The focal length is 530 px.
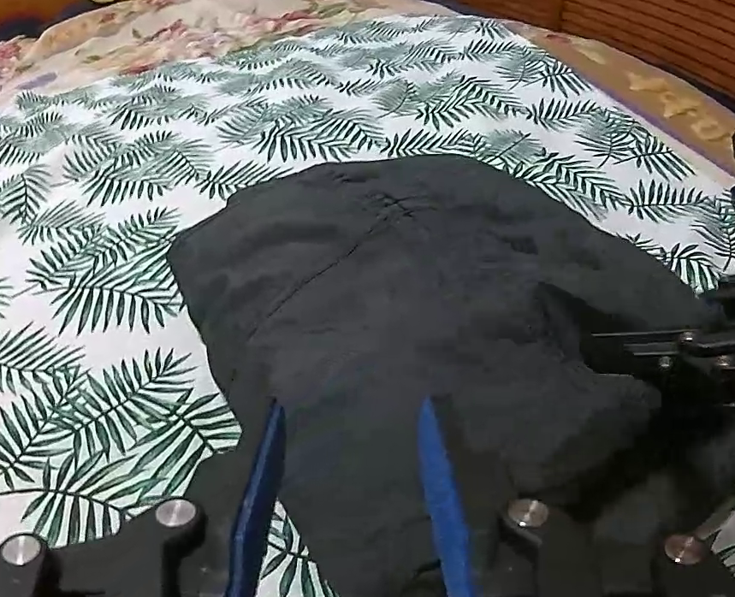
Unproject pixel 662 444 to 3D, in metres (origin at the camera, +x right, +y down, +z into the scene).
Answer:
(0.139, 0.069, 0.212)

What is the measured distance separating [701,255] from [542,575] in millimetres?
439

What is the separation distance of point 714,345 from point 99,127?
28.67 inches

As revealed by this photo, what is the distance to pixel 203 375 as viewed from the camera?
13.00 inches

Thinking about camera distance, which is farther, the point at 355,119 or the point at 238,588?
the point at 355,119

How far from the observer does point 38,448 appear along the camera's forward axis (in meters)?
0.273

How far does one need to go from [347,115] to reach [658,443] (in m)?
0.539

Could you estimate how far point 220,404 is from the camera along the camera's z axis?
12.24 inches

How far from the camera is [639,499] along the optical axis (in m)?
0.204

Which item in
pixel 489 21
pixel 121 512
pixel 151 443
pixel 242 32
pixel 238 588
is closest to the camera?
pixel 238 588

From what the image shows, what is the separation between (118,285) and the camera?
398 millimetres

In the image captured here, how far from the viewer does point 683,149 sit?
21.17 inches

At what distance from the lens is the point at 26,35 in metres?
1.163

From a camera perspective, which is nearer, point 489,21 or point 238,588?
point 238,588

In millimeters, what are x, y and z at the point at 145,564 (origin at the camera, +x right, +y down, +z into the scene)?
(-34, 41, 68)

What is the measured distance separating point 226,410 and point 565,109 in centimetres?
56.2

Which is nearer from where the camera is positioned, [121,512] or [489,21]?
[121,512]

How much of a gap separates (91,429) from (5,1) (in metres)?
1.729

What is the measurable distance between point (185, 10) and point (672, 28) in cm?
119.0

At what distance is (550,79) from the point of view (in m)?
0.664

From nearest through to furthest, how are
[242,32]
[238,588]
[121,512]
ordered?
[238,588] < [121,512] < [242,32]

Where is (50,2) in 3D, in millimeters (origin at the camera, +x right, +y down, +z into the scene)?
(-1029, -956, 1278)

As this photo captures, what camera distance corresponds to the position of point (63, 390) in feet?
1.018
